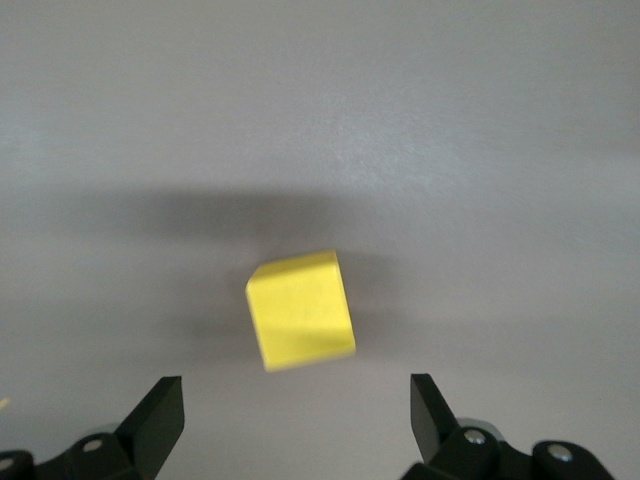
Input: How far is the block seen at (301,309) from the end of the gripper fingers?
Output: Around 0.038 m, I'd say.
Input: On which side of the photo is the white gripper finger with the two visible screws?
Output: The gripper finger on the right, where two screws are clearly visible, is black rather than white.
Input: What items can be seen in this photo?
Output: The photo shows a yellow block on a plain grey surface, two gripper fingers at the bottom, and a small yellow fragment of something at the left edge.
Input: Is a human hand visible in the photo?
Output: No, there is no human hand in view.
